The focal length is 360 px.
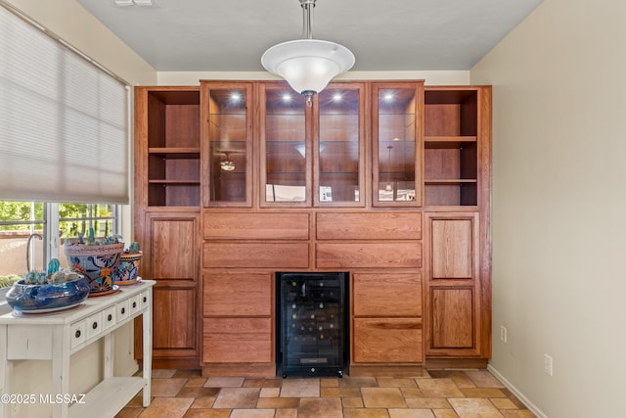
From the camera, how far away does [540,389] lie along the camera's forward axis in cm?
234

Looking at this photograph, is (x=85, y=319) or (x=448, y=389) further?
(x=448, y=389)

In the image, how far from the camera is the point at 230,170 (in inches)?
116

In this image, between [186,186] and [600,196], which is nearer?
[600,196]

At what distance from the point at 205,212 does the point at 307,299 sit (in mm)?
1073

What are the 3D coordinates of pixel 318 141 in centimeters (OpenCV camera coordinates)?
(4, -55, 293)

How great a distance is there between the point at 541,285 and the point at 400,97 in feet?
5.62

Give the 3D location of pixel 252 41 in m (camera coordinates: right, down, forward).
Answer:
(-0.47, -1.31, 2.82)

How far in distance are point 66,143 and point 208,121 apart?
1.03 m

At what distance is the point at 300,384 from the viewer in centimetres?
278

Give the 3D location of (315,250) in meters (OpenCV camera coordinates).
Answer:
(0.02, 0.33, 2.88)

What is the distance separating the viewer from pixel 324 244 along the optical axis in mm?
2879

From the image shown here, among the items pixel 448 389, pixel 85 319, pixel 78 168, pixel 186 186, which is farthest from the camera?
pixel 186 186

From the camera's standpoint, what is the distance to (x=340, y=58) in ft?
5.72

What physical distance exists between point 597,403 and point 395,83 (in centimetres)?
242

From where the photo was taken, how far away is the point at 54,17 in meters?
2.09

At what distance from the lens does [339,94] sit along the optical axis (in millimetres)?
2941

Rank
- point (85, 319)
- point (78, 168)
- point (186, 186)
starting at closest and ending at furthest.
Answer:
point (85, 319), point (78, 168), point (186, 186)

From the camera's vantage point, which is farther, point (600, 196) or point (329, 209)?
point (329, 209)

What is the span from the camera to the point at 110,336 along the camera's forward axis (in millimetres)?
2500

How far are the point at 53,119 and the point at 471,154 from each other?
10.2 ft

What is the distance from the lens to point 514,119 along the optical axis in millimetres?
2643

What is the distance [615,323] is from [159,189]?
3.32 meters
